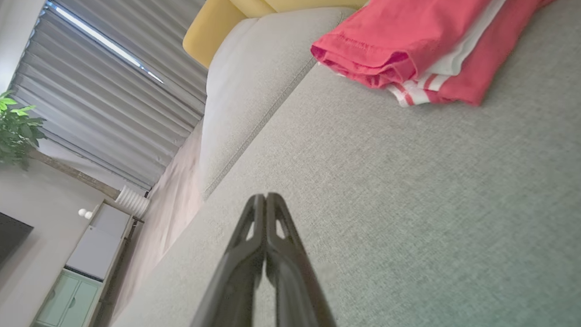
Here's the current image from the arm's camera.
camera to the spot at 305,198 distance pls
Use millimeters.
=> 241 millimeters
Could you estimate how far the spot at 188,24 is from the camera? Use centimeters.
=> 322.1 centimeters
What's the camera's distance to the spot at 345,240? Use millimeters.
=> 189 millimeters
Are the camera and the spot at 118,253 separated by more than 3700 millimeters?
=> no
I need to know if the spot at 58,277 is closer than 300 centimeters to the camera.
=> yes
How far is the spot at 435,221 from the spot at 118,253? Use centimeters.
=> 293.5 centimeters
